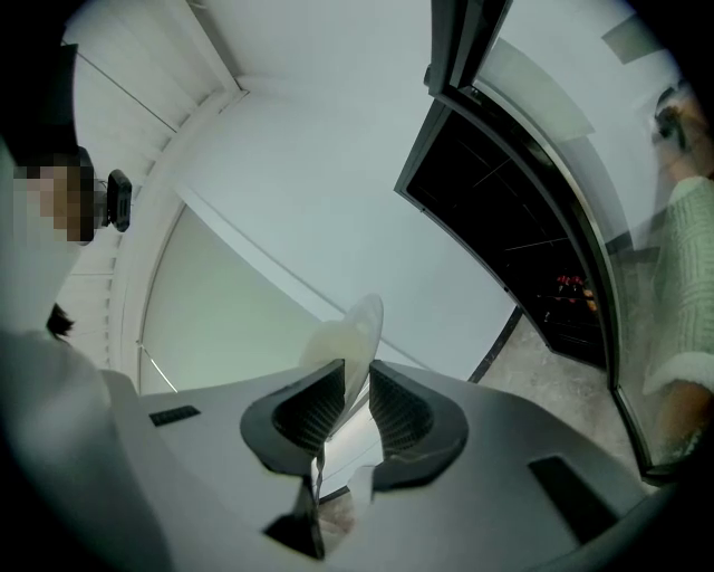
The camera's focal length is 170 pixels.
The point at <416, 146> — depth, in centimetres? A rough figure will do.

~27 centimetres

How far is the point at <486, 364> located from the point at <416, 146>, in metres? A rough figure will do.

~1.07 metres

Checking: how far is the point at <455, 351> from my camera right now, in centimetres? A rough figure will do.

~76 centimetres

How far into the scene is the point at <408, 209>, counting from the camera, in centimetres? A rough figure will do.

~74 centimetres

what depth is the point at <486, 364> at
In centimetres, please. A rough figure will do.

~76 centimetres

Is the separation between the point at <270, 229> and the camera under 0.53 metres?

no

